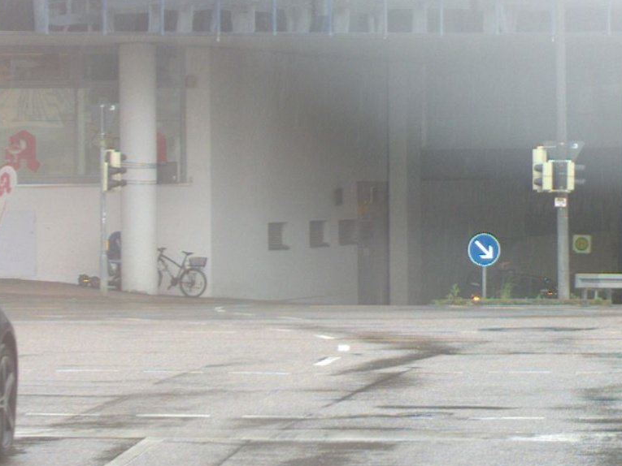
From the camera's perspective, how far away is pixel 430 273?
73098 millimetres

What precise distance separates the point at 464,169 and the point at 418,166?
4614 mm

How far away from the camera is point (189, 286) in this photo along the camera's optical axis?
6324 centimetres

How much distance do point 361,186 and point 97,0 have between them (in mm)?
14065

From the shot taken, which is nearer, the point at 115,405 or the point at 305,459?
the point at 305,459

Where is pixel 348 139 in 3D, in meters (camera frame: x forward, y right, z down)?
(69.52, 0.94, -2.32)

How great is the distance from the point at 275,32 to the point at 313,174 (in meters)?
9.33

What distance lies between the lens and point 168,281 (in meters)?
61.0

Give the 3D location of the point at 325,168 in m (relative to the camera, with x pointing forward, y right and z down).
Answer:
(68.08, 0.37, -1.56)

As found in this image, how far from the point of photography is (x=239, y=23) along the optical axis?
5820 cm

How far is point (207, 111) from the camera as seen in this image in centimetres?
6329

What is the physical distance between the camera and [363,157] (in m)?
70.4

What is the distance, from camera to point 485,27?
194ft

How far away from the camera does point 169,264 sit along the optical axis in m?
61.0

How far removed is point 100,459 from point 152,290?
144 ft

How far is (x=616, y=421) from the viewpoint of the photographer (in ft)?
56.8

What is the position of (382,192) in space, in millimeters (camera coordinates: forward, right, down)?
(71520, 1827, -1039)

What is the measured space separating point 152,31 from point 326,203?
11454 mm

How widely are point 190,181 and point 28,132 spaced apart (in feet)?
12.6
